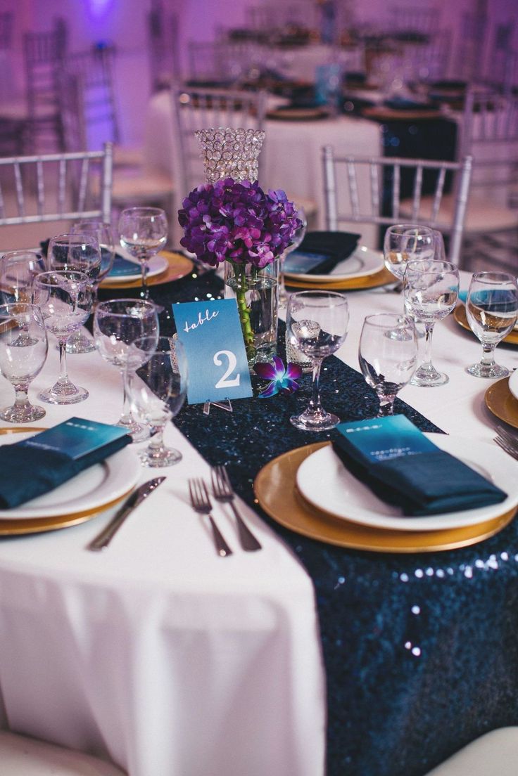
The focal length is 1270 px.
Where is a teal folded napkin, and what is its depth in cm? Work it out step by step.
Location: (410, 468)
Opposite edges: (340, 435), (500, 502)
Apparent size = √((500 - 340)² + (502 - 435)²) = 173 px
Real size ≈ 18.6 cm
Distance from the camera = focal length · real size / apparent size = 1270 · 18.6 / 173 = 136.5 cm
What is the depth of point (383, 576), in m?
1.276
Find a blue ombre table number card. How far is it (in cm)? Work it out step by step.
Location: (212, 350)
Opposite edges: (202, 302), (224, 400)
Apparent size = √((224 - 202)² + (400 - 302)²) = 100 px
Real size ≈ 12.7 cm
Distance from the camera = focal length · real size / apparent size = 1270 · 12.7 / 100 = 161.3 cm
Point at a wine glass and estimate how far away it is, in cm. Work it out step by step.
Location: (119, 348)
Opposite edges: (122, 299), (134, 440)
Apparent size = √((134 - 122)² + (440 - 299)²) = 142 px
Real size ≈ 17.2 cm
Distance from the camera = focal length · real size / apparent size = 1270 · 17.2 / 142 = 153.8 cm
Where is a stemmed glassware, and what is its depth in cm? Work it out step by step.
Location: (316, 344)
Opposite edges: (314, 431), (317, 291)
Apparent size = √((317 - 314)² + (431 - 291)²) = 140 px
Real size ≈ 17.0 cm
Distance from the camera = focal length · real size / apparent size = 1270 · 17.0 / 140 = 154.2 cm
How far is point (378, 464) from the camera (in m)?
1.367
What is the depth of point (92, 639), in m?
1.300
